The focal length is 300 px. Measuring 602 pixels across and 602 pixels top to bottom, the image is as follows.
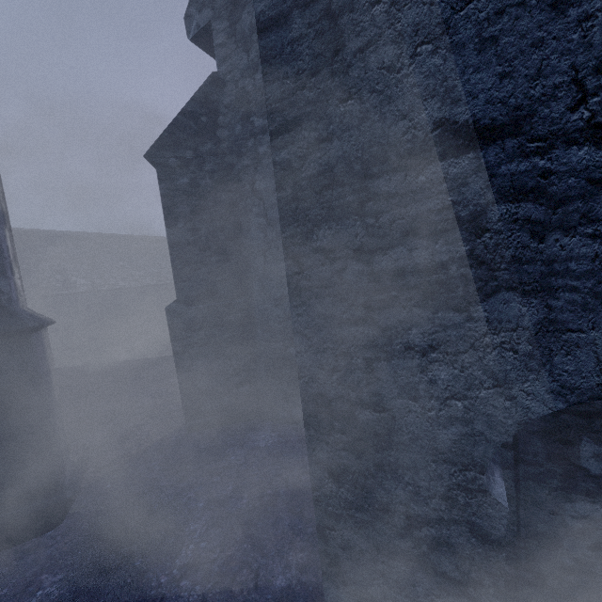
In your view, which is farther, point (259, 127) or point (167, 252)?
point (167, 252)

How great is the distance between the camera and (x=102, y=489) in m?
4.10

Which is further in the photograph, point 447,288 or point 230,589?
point 230,589

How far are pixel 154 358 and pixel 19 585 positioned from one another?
8.84 metres

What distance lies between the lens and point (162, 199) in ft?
16.5

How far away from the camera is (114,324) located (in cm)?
2384

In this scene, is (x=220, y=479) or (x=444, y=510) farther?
(x=220, y=479)

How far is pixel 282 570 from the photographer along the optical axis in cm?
272

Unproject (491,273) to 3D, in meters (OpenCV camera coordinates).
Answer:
(0.91, -0.13, 1.44)

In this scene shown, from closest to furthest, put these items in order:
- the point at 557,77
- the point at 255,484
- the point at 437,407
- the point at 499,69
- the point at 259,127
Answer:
1. the point at 557,77
2. the point at 499,69
3. the point at 437,407
4. the point at 255,484
5. the point at 259,127

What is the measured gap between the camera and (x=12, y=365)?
3.33 m

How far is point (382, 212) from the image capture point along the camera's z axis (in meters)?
1.64

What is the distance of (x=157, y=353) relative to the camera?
39.7ft

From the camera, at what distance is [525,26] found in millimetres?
1264

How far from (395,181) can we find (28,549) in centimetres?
505

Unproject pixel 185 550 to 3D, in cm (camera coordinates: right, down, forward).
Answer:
(-116, 251, 303)

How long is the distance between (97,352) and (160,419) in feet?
32.4

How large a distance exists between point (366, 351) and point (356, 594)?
1.74 meters

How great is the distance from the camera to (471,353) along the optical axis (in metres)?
1.53

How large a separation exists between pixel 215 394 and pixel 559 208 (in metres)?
5.31

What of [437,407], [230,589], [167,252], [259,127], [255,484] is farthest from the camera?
[167,252]

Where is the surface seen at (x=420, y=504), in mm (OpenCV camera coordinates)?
(702, 1193, 1763)

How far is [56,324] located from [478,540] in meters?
30.0
